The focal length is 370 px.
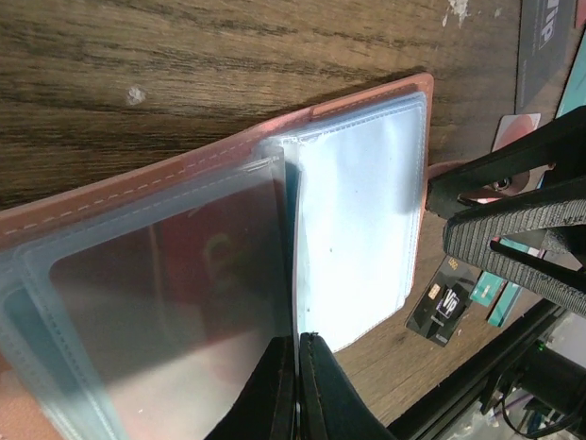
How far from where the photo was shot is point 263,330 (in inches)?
4.52

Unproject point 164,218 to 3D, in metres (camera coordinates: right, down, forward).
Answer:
(-0.029, 0.000, 0.083)

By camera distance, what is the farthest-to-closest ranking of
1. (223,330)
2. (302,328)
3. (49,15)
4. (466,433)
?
(466,433)
(302,328)
(223,330)
(49,15)

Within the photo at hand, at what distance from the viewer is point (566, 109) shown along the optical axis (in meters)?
0.244

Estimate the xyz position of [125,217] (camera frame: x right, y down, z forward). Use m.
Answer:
(-0.035, 0.000, 0.078)

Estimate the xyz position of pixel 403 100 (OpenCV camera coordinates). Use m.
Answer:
(0.037, -0.040, 0.125)

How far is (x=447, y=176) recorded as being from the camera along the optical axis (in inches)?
6.23

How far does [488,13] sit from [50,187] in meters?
0.167

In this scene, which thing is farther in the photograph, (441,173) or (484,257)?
(441,173)

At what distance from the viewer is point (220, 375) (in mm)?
110

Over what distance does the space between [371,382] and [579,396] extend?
35.4cm

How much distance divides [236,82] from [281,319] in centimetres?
7.2

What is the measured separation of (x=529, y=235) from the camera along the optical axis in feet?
0.547

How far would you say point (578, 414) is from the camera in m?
0.403

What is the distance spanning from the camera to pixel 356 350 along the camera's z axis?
0.184 m

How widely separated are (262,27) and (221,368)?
0.094 metres

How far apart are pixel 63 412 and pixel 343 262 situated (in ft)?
0.297

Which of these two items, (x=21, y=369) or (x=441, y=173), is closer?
(x=21, y=369)

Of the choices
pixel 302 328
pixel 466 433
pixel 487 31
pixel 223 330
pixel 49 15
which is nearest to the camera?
pixel 49 15

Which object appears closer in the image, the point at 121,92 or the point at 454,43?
the point at 121,92

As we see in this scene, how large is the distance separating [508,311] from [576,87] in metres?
0.208

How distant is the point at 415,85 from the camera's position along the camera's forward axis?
0.132m

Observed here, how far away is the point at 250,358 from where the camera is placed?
0.378 feet
